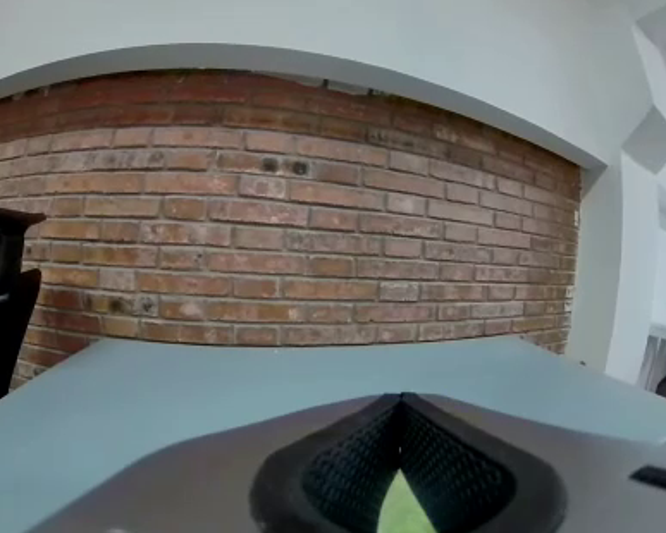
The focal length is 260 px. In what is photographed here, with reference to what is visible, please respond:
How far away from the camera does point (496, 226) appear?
677mm

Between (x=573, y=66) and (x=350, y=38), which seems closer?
(x=350, y=38)

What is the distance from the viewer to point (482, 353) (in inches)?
22.45

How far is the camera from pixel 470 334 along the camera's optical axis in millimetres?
688

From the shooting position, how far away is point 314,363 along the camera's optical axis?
0.545 metres

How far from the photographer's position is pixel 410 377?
47.6 centimetres

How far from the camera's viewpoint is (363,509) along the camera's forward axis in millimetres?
75

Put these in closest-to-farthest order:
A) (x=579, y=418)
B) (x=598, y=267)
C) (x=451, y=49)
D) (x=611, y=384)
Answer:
(x=579, y=418) → (x=611, y=384) → (x=451, y=49) → (x=598, y=267)

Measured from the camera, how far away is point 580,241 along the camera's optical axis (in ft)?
2.339

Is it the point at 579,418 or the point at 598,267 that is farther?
the point at 598,267

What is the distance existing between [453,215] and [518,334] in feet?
1.579

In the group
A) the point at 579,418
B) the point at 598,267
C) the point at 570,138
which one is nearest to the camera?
the point at 579,418

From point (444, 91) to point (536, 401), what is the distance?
699 millimetres

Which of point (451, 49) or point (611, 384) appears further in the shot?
point (451, 49)

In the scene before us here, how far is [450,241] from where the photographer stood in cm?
66.2

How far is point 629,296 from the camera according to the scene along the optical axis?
1.807 feet

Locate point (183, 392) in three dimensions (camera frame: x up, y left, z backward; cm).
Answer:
(-20.7, 26.1, -40.4)

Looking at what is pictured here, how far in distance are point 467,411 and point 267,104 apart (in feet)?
2.331

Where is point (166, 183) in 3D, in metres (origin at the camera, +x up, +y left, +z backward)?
(0.192, 0.397, -0.577)

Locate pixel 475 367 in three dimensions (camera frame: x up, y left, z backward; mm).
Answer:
(-230, -310, -495)

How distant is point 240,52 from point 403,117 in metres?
0.424

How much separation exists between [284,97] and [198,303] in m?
0.530

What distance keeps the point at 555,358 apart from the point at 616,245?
528 millimetres
